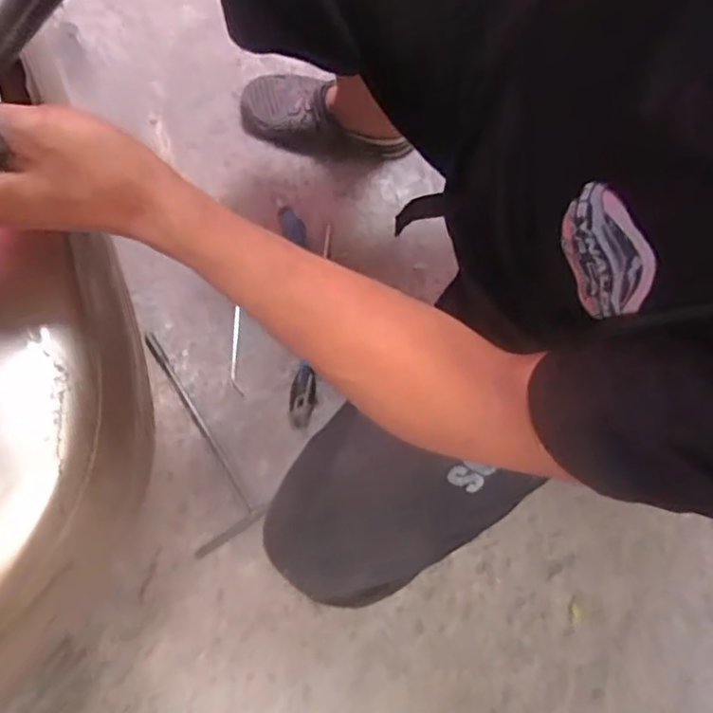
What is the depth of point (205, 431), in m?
0.846
